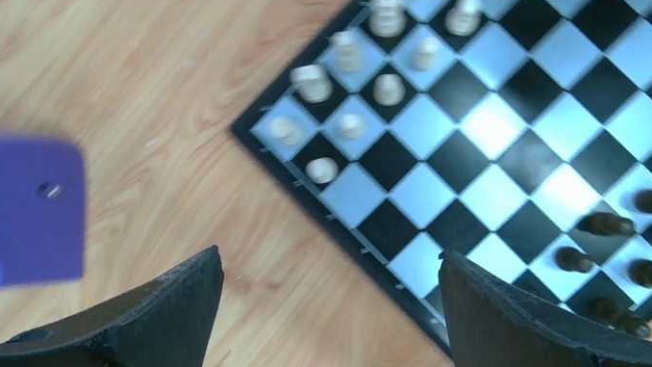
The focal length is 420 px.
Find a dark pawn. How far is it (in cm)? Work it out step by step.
Pixel: (616, 316)
Opposite edges: (594, 303), (649, 335)
Size in pixels = sqrt((649 - 594)^2 + (335 - 303)^2) = 64 px
Actual size ≈ 3.8 cm
Depth = focal length * actual size / size in pixels = 420 * 3.8 / 64 = 24.9 cm
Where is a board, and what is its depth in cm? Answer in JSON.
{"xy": [532, 131], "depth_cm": 26.4}
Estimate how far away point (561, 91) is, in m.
0.26
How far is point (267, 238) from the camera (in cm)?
30.1
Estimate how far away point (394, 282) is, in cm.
27.7
